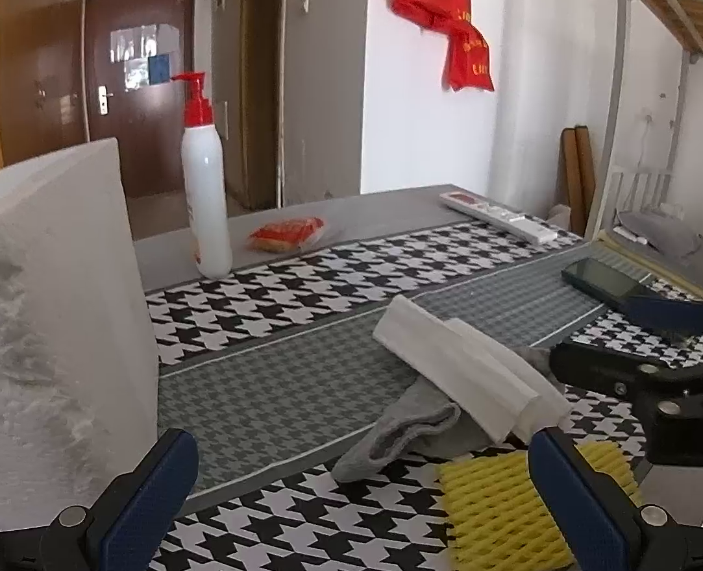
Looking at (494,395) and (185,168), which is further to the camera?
(185,168)

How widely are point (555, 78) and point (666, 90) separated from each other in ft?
2.17

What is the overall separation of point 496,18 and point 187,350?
72.76 inches

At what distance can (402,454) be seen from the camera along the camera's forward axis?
0.664ft

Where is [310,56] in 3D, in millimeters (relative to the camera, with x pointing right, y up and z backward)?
(-187, 1028, -1576)

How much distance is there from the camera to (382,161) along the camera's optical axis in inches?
58.37

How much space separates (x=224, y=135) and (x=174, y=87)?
76.7cm

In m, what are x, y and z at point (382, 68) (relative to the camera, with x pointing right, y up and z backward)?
(0.107, 0.792, -1.298)

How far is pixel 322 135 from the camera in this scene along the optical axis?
1.65m

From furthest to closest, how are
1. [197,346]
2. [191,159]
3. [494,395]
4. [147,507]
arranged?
1. [191,159]
2. [197,346]
3. [494,395]
4. [147,507]

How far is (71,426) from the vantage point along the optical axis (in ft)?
0.32

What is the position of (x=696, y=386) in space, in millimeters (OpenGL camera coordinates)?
(113, -31, -92)

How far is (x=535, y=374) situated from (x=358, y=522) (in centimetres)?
14.1

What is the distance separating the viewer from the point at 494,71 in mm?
1538

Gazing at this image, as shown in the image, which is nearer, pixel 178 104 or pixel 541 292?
pixel 541 292

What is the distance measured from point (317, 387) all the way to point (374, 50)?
1.36m

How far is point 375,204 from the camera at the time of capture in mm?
579

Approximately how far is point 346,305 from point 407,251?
13.2 centimetres

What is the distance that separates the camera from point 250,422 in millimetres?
220

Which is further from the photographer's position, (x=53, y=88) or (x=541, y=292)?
(x=53, y=88)

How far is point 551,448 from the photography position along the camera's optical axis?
9.0 cm

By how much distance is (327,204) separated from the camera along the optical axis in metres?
0.58

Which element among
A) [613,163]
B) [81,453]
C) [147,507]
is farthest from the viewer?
[613,163]
